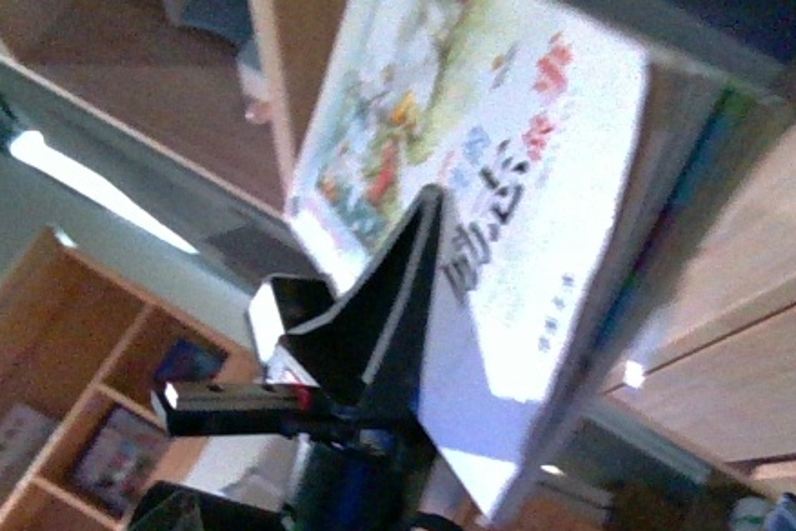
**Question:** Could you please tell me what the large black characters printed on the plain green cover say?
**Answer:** The cover is actually mostly white.

**Question:** Give me the fingertip distance to the held book located at <477, 188>. [millimetres] A rough figure will do. Don't use digits.
**Answer:** One hundred seventy-seven millimetres

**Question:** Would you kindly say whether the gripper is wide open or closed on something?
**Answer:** The gripper appears to be closed on something.

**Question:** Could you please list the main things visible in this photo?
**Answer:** I can see a black gripper, a book with a colourful illustrated cover, wooden shelves holding various items, and a bright tube-shaped light.

